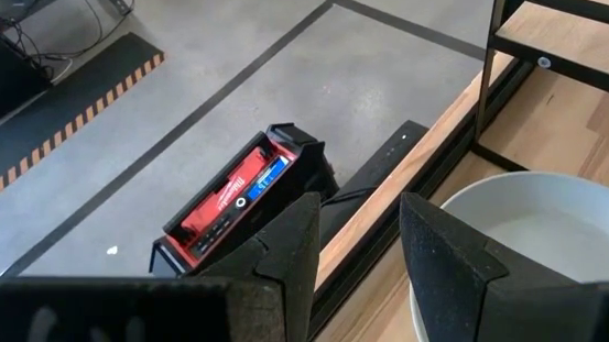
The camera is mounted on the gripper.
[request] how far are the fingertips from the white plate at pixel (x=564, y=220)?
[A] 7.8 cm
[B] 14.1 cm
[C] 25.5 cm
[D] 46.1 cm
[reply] C
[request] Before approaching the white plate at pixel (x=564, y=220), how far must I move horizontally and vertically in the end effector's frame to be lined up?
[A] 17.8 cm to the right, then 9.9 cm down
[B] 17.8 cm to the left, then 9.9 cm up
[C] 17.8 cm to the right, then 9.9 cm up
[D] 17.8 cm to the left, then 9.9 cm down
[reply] A
